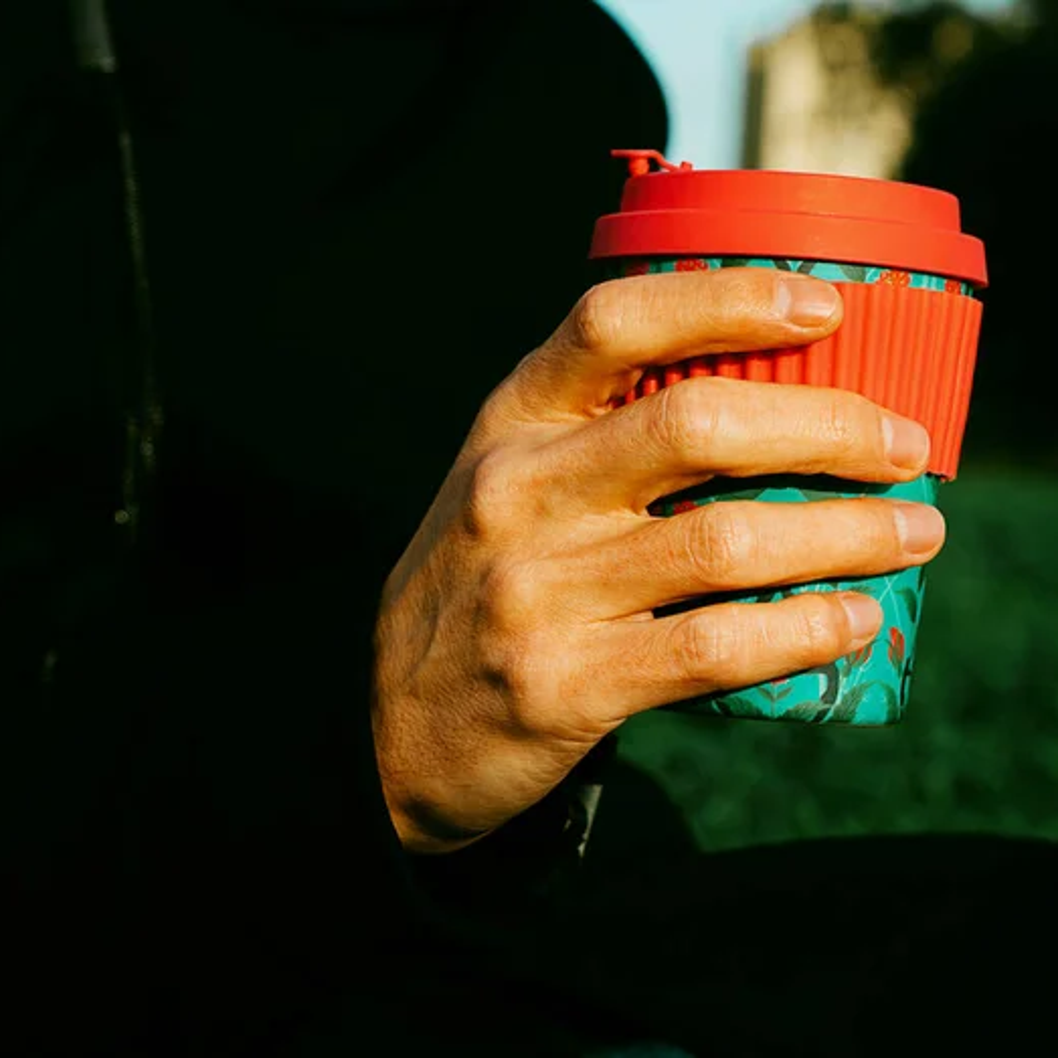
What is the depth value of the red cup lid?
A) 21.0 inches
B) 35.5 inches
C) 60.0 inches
A
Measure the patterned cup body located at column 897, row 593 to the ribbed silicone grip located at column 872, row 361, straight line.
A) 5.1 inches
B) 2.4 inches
B
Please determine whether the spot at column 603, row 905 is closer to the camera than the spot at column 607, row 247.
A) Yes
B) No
B
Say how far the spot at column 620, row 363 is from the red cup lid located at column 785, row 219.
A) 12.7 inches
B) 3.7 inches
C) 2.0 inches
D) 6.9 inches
C
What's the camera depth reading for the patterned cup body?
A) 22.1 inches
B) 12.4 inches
A
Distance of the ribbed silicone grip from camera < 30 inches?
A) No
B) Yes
B
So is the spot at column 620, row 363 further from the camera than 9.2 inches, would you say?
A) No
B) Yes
B
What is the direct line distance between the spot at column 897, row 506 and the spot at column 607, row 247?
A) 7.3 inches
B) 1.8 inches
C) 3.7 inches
C
